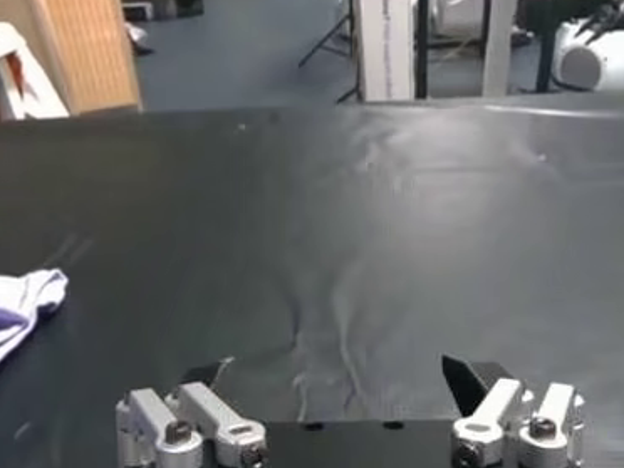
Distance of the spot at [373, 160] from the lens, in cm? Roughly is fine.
48 centimetres

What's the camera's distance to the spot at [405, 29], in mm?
1279 millimetres

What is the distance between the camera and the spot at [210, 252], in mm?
387 millimetres

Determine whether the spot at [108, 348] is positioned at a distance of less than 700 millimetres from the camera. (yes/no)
Yes

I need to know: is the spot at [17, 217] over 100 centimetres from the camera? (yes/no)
No

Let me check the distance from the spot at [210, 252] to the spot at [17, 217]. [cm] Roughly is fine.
19 centimetres

